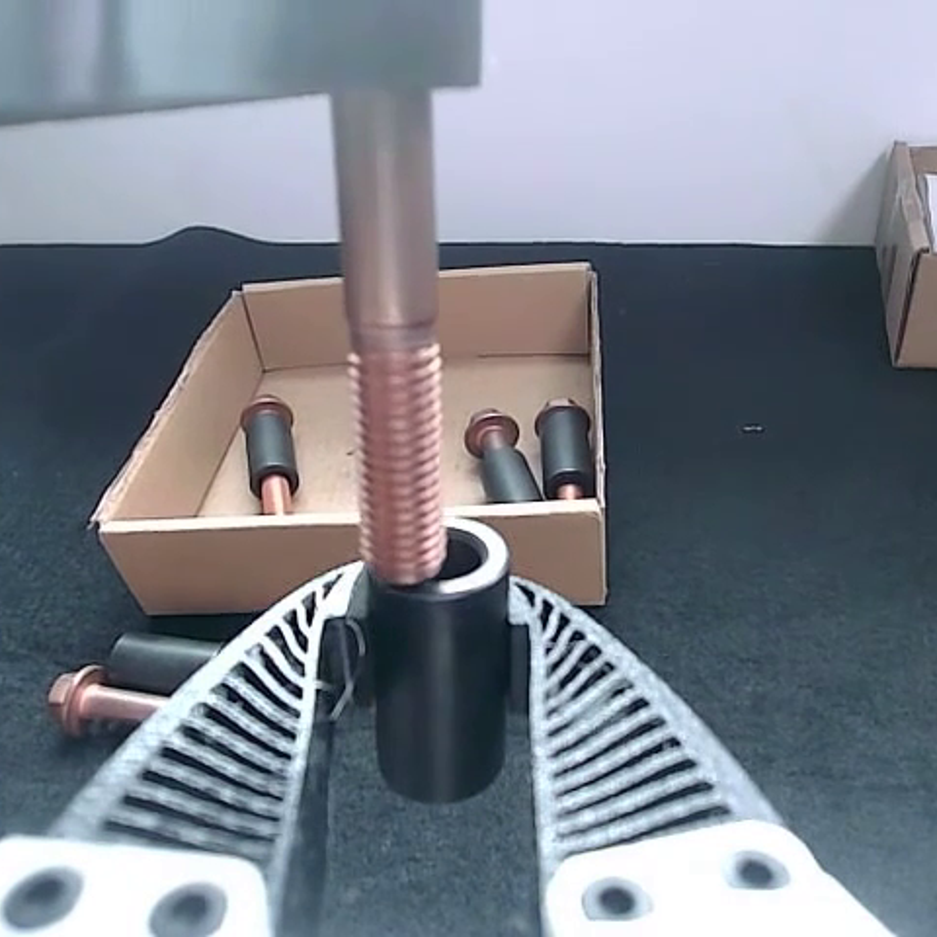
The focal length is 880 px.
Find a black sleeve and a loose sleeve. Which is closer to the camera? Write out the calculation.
Black sleeve: at (438, 684), depth ~ 11.6 cm
Loose sleeve: at (161, 660), depth ~ 26.4 cm
Depths: 11.6 < 26.4
Answer: black sleeve
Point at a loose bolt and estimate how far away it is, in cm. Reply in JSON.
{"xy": [90, 695], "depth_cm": 26.4}
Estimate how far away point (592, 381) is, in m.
0.342
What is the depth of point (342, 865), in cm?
22.9
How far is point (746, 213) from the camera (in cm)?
45.1
